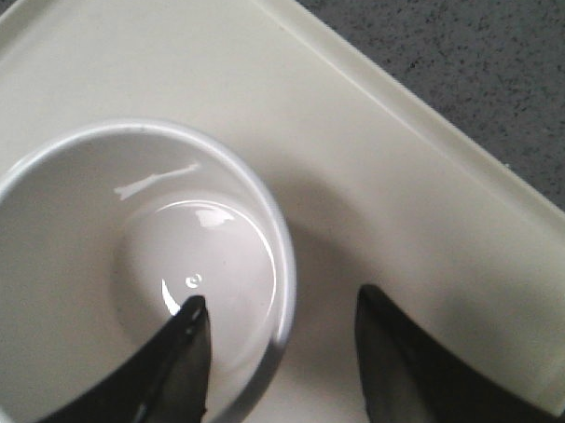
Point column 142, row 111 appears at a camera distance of 222 mm.
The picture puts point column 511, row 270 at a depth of 205 mm.
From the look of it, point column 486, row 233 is 208 mm from the camera.
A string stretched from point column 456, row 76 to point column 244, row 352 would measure 162 mm.
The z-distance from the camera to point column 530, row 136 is 217 mm.
